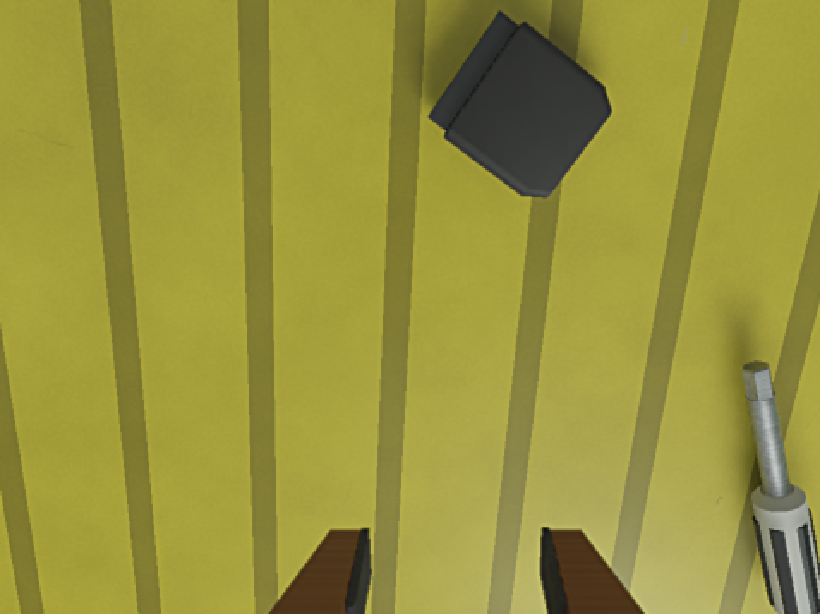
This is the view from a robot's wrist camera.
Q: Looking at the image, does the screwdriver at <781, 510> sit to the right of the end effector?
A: Yes
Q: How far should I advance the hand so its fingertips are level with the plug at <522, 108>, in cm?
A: About 7.5 centimetres
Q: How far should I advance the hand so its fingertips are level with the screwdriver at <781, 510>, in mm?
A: About 71 millimetres
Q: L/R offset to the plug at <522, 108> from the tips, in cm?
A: Right by 1.7 centimetres
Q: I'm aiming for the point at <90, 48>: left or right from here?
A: Left
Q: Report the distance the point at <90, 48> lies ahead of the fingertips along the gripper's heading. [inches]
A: About 3.2 inches
